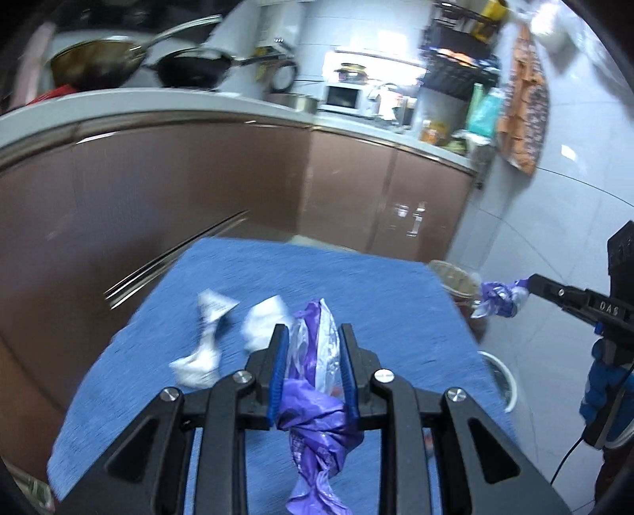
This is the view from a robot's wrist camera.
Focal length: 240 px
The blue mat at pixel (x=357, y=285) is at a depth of 477 mm.
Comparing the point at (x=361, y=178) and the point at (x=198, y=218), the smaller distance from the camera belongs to the point at (x=198, y=218).
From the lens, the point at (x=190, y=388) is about 238 mm away.
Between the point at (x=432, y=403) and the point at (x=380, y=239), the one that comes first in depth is the point at (x=432, y=403).
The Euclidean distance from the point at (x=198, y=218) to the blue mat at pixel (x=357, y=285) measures 453 mm.
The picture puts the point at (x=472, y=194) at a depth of 1022 mm.
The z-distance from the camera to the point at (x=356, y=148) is 1157 mm.
